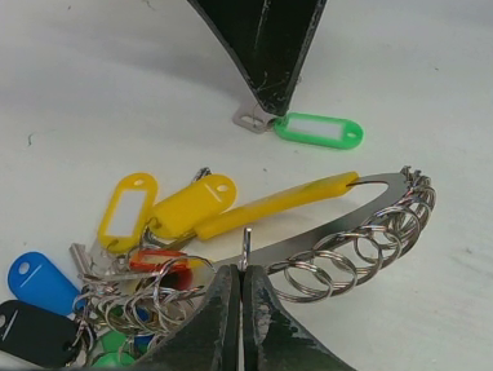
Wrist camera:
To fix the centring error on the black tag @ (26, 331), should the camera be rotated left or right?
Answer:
Left.
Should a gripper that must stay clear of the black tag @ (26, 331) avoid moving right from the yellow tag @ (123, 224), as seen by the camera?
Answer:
No.
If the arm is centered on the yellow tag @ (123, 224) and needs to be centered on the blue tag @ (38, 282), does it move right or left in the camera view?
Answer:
Left.
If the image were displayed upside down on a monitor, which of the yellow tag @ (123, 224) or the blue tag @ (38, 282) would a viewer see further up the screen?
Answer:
The blue tag.
